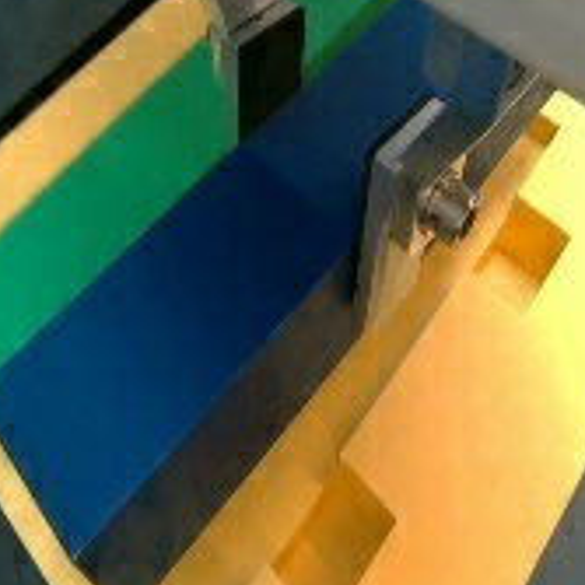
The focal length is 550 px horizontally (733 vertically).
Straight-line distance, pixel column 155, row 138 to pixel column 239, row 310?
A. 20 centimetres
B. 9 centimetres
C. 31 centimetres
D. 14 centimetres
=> B.
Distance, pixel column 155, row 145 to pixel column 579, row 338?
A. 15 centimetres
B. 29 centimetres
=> A.
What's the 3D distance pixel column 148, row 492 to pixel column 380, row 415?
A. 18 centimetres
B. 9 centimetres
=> B.
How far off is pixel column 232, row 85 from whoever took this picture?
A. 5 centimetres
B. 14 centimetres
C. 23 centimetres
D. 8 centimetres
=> B.
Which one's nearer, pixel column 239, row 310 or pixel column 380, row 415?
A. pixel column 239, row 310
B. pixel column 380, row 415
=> A.
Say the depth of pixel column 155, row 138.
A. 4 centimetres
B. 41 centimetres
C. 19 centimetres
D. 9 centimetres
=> C.
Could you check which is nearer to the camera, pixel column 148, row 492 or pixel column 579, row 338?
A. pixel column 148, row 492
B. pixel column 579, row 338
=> A.
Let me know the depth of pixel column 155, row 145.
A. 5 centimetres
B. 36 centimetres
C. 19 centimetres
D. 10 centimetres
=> C.
